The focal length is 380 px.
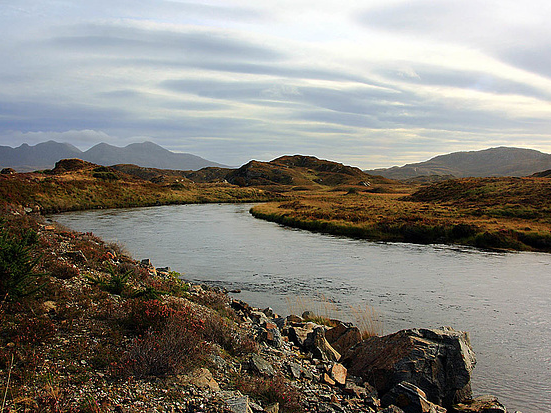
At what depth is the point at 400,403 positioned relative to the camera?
24.4 feet

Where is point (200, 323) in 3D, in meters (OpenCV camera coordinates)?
(-1.63, 2.54, 8.31)

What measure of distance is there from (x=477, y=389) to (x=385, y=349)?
2476 millimetres

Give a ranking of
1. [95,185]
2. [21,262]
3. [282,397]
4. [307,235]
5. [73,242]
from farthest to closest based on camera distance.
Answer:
[95,185], [307,235], [73,242], [21,262], [282,397]

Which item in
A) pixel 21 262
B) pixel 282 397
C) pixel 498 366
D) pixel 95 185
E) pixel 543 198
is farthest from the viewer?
pixel 95 185

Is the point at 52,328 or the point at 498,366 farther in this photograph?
the point at 498,366

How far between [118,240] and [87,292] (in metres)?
21.6

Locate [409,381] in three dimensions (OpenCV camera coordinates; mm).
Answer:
(2800, 3659, 7978)

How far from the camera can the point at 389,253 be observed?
2752 centimetres

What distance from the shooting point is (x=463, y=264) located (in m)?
23.8

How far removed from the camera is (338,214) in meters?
46.2

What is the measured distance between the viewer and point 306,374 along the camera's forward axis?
7.99 metres

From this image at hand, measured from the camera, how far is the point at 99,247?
17.1 meters

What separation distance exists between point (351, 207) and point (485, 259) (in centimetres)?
3213

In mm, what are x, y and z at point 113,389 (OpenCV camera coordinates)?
(-2429, 2745, 5743)

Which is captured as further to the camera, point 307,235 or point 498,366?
point 307,235

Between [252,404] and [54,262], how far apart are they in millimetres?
8065

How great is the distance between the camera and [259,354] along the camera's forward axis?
846cm

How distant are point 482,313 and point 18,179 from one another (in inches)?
2516

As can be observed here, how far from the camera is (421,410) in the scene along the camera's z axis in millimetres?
7268

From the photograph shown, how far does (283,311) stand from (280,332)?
3.90 meters

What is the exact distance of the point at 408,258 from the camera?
2571 cm

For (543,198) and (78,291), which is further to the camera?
(543,198)
